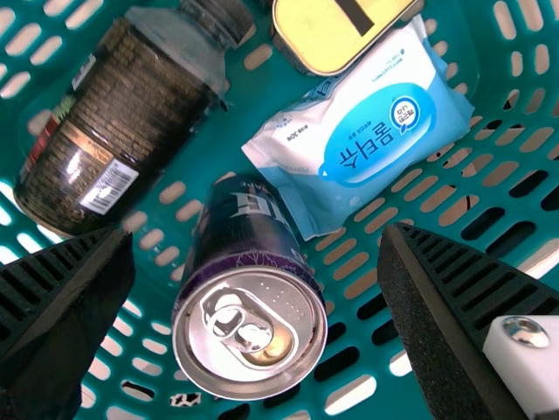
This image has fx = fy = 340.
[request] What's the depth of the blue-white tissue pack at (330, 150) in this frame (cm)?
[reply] The depth is 20.5 cm.
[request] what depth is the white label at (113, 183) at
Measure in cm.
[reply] It's roughly 18.3 cm from the lens.
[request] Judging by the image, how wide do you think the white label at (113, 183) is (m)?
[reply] Somewhere near 0.014 m.
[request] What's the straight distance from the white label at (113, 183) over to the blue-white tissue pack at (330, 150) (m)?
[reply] Just about 0.124 m.
